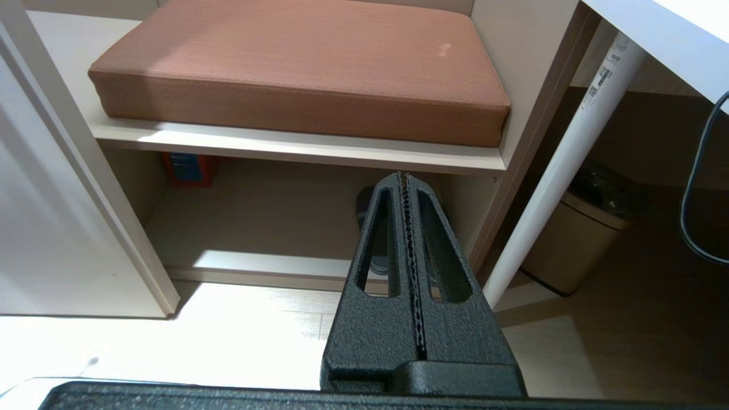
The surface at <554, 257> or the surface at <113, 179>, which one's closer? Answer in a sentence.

The nearer one is the surface at <113, 179>.

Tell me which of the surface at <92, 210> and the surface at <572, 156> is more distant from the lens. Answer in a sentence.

The surface at <92, 210> is further.

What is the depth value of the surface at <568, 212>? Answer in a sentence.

It's about 0.787 m away.

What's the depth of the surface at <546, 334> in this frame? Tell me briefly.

Depth: 0.849 m.

